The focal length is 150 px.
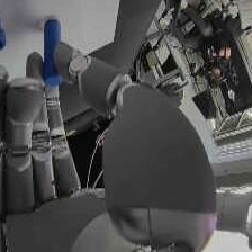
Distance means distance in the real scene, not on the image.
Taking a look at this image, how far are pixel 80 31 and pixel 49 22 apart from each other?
6.2 cm

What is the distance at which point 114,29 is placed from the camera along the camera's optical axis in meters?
0.219

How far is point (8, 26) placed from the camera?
9.0cm

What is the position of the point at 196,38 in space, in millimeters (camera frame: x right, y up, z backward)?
(1304, 1164, -2420)

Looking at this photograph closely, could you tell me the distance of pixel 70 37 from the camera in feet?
0.547

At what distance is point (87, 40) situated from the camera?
0.654 ft

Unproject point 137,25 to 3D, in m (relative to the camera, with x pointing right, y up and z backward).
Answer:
(0.027, 0.141, -0.248)

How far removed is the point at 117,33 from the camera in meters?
0.234

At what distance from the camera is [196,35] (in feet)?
7.924

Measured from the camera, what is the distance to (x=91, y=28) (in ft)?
0.589

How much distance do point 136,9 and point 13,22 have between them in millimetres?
174

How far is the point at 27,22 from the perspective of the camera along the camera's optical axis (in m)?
0.103
